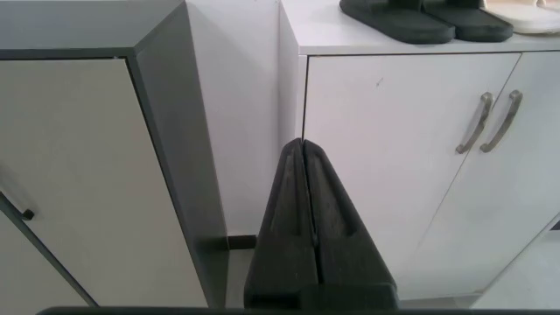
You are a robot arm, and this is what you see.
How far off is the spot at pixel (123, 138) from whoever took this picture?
16.6 inches.
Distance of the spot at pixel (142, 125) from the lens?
16.3 inches.
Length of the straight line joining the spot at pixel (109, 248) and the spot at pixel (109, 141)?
10.4 inches.
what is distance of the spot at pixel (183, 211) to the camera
20.9 inches.
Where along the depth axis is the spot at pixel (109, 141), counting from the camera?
16.6 inches.
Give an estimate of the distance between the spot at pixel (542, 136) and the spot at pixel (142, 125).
24.9 inches.
